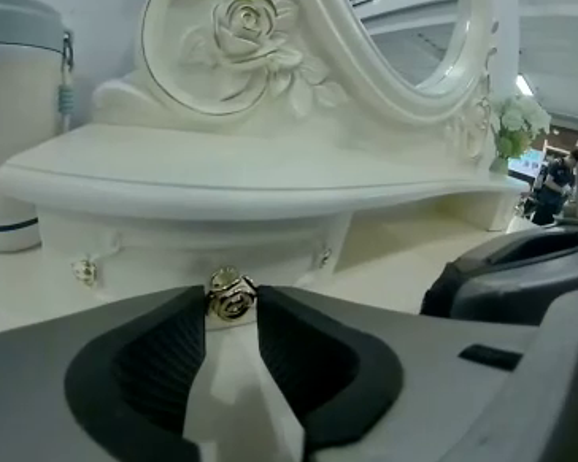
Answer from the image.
**Question:** How far apart are the point at (343, 88) and the raised shelf near (251, 178) in real space, point to point, in cm?
**Answer:** Straight line: 20.5 cm.

**Question:** Compared with the point at (343, 88), is the raised shelf near (251, 178) closer to the camera? (Y/N)
**Answer:** Y

**Question:** Find the depth of the point at (184, 73). I need it in cm.
**Answer:** Around 15.0 cm.

**Question:** Could you estimate how far the point at (245, 200) is from the camera, in cm?
**Answer:** The camera is 8.4 cm from the point at (245, 200).

**Question:** Guess how far the point at (248, 348) is from the lens. I need it in cm.
**Answer:** Roughly 14.5 cm from the viewpoint.

**Question:** What's the distance to the point at (148, 11) from the camera position, in cm?
**Answer:** Its depth is about 10.6 cm.

